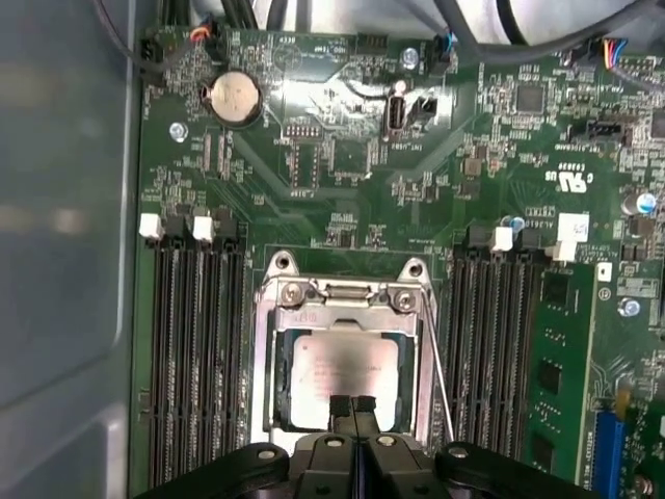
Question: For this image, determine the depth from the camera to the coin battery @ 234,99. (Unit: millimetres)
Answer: 165

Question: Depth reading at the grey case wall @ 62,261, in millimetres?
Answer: 131

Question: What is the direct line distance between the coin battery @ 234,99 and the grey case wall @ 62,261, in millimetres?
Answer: 87

